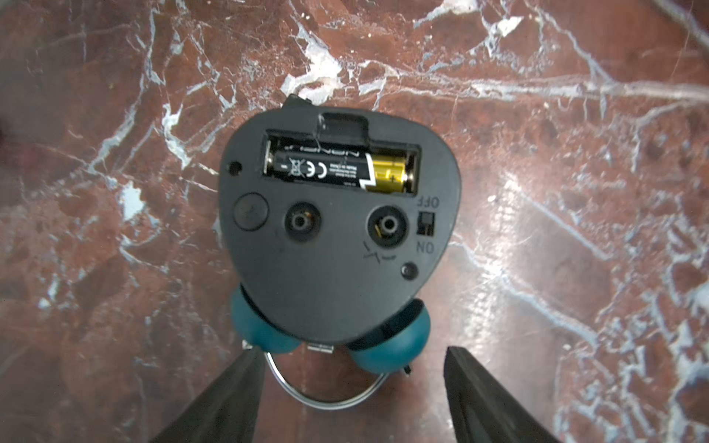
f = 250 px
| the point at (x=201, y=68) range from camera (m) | 0.158 |
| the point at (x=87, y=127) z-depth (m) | 0.156 |
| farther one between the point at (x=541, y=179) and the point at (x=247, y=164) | point at (x=541, y=179) |
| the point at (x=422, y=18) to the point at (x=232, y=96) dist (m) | 0.127 |
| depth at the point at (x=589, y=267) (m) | 0.129 |
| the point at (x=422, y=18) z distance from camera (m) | 0.155 |
